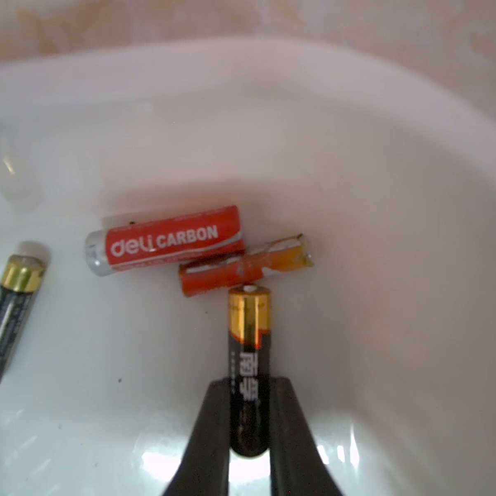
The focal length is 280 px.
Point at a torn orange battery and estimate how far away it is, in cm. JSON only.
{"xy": [245, 265], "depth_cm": 9.0}
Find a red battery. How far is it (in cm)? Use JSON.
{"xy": [164, 244], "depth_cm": 8.6}
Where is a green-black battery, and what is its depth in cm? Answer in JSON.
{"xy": [3, 331], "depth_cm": 9.0}
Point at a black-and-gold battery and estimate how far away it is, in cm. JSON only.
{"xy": [249, 344], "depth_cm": 8.7}
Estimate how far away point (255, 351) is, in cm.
8.7
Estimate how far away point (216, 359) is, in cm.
9.9
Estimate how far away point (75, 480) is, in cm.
10.0
